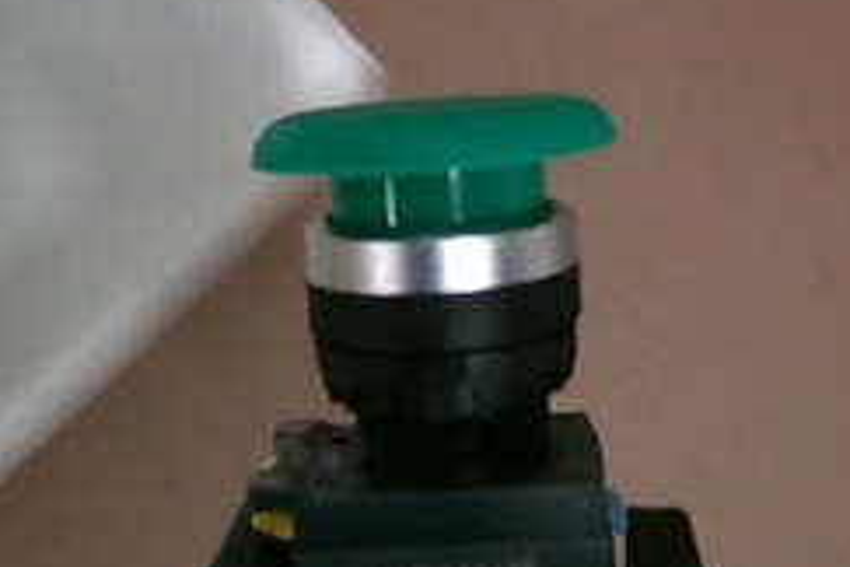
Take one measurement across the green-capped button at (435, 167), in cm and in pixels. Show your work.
Physical span ≈ 1.4 cm
Opposite edges: (430, 98), (440, 231)
Span in the image = √((440 − 430)² + (231 − 98)²) = 133 px
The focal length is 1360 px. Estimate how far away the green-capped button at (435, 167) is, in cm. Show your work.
Depth = focal length × physical span ÷ span in the image = 1360 × 1.4 ÷ 133 = 14.3 cm
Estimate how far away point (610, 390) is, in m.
0.392
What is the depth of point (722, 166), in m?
0.396
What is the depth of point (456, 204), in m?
0.137
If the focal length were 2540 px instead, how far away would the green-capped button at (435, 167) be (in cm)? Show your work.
Depth = focal length × physical span ÷ span in the image = 2540 × 1.4 ÷ 133 = 26.7 cm
